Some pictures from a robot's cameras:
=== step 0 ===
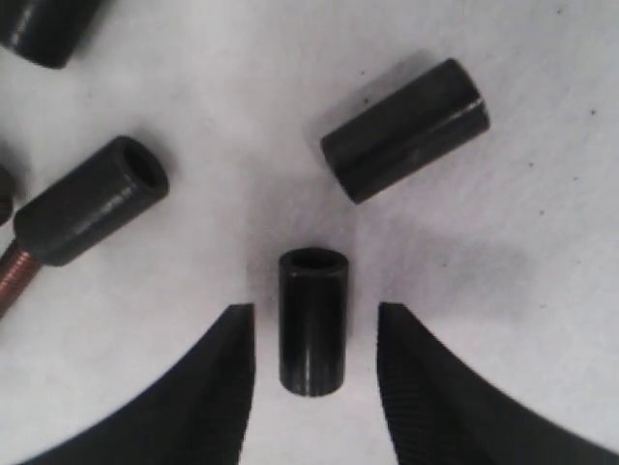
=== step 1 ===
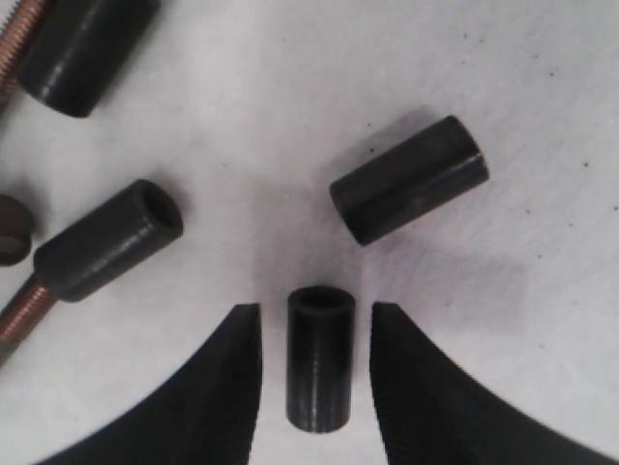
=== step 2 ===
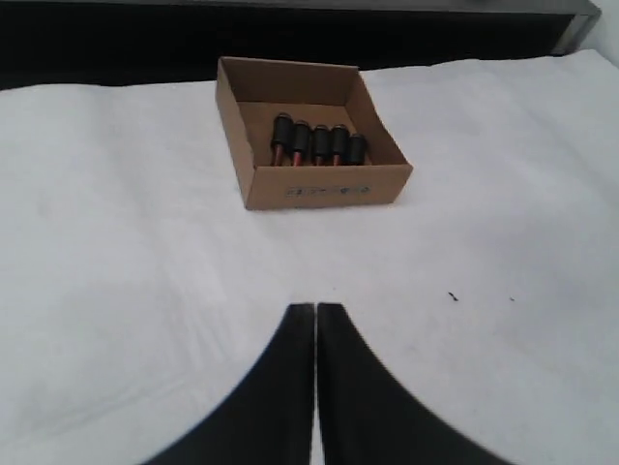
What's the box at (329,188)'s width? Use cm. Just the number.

15.6

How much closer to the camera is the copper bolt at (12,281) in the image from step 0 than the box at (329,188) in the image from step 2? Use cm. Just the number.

29.3

